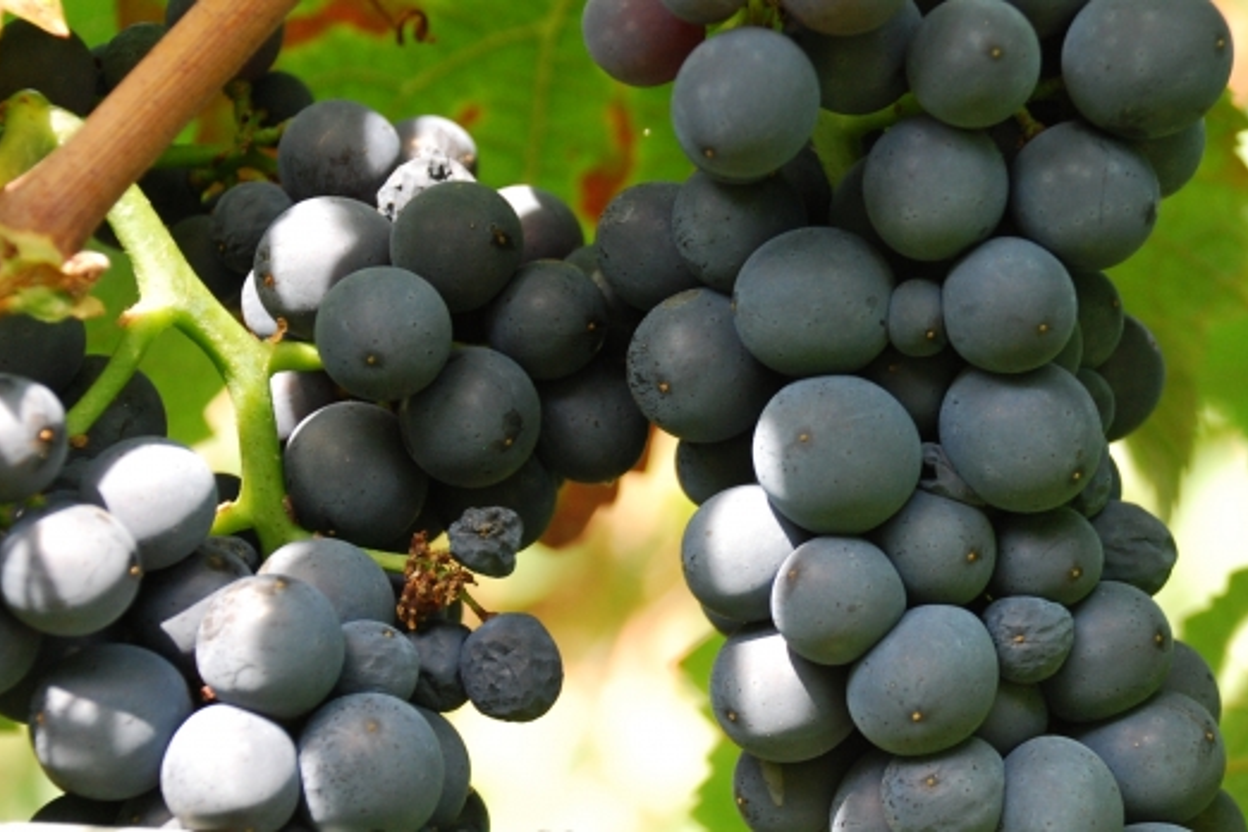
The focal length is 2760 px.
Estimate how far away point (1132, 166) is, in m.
0.259
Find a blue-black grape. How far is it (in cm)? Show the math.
Pixel: (835, 455)
Edge pixels: (759, 429), (914, 479)
Apparent size = sqrt((914 - 759)^2 + (479 - 429)^2) = 163 px
Physical size ≈ 1.5 cm
Distance = focal length * physical size / apparent size = 2760 * 1.5 / 163 = 25.4 cm
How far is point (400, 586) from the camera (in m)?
0.266
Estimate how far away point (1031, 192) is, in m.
0.259
